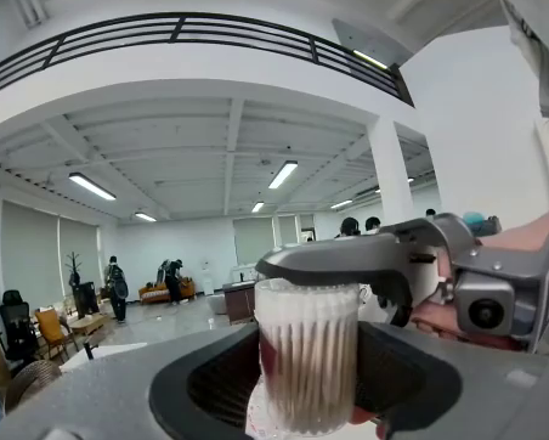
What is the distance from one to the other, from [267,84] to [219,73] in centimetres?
39.4

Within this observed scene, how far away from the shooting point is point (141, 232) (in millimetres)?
5174

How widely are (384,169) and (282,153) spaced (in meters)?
1.697

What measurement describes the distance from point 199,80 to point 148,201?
400.5 centimetres

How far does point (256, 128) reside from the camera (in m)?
2.351

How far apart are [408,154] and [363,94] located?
228.3cm

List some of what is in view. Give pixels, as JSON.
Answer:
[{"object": "cotton swab container", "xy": [307, 351]}]

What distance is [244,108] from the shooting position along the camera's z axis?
195.8 cm

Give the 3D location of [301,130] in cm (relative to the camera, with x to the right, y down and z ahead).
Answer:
(35.2, -127.2, 247.1)

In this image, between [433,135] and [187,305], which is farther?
[187,305]

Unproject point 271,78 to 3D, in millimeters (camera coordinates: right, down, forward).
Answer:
(-69, -1194, 1375)

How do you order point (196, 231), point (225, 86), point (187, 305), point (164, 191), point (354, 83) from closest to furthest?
1. point (225, 86)
2. point (354, 83)
3. point (164, 191)
4. point (187, 305)
5. point (196, 231)

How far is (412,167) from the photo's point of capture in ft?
12.092

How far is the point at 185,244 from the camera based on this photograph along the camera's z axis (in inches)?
214.40

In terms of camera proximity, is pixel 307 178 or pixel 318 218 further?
pixel 318 218

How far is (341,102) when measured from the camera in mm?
1556

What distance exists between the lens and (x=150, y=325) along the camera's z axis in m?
3.434

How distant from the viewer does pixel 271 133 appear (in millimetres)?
2492
